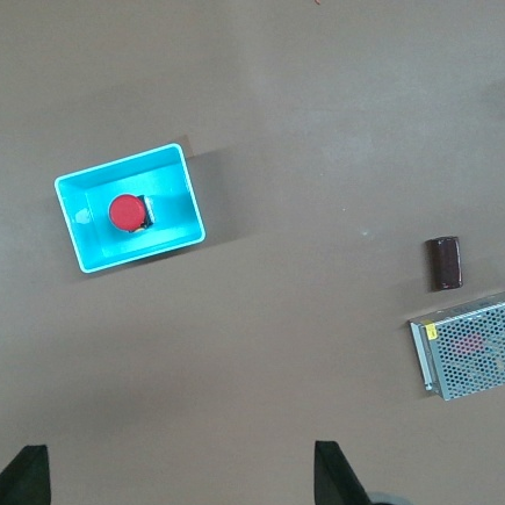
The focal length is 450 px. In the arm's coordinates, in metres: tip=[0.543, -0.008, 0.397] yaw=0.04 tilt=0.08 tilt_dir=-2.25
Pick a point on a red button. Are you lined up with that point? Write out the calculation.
Red button: at (127, 213)
Where the gripper would land: (220, 286)
Error right in the image ≈ -0.095 m
Error up in the image ≈ 0.092 m
Image right, in the arm's axes = (cos(yaw), sin(yaw)) = (cos(0.04), sin(0.04)) = (0.999, 0.040)
Image up, in the arm's axes = (-sin(yaw), cos(yaw)) = (-0.040, 0.999)
Move = error right × image right + error up × image up = -0.095 × (0.999, 0.040) + 0.092 × (-0.040, 0.999) = (-0.099, 0.088) m
Target = tip + move = (0.543, -0.008) + (-0.099, 0.088) = (0.444, 0.080) m
Length of the move = √((-0.099)² + 0.088²) = 0.132 m
Lined up (within 0.02 m)? 0.132 ≥ 0.02, so no
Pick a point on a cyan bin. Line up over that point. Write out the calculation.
Cyan bin: at (70, 226)
Where the gripper would land: (220, 286)
Error right in the image ≈ -0.161 m
Error up in the image ≈ 0.079 m
Image right, in the arm's axes = (cos(yaw), sin(yaw)) = (cos(0.04), sin(0.04)) = (0.999, 0.040)
Image up, in the arm's axes = (-sin(yaw), cos(yaw)) = (-0.040, 0.999)
Move = error right × image right + error up × image up = -0.161 × (0.999, 0.040) + 0.079 × (-0.040, 0.999) = (-0.164, 0.072) m
Target = tip + move = (0.543, -0.008) + (-0.164, 0.072) = (0.379, 0.064) m
Length of the move = √((-0.164)² + 0.072²) = 0.179 m
Lined up to begin with (within 0.02 m)? 0.179 ≥ 0.02, so no
